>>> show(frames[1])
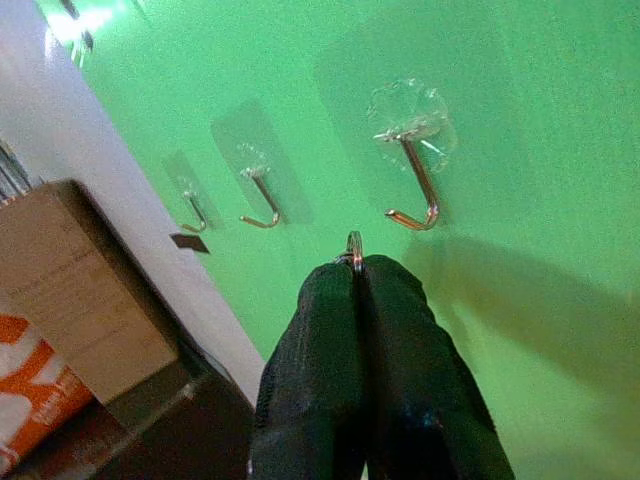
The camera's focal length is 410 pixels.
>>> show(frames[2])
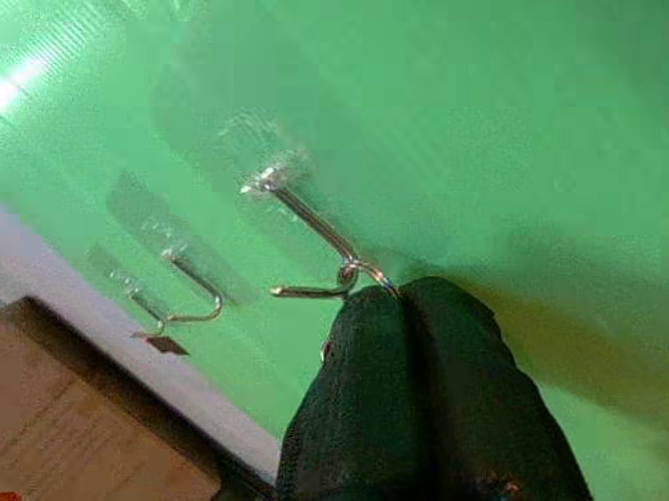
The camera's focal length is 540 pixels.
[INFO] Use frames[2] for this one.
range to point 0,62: 15 cm
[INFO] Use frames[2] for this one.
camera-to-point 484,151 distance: 7 cm
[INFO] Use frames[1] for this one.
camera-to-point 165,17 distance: 16 cm
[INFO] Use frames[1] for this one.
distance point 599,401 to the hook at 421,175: 7 cm
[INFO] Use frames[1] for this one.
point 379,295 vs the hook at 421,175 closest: point 379,295
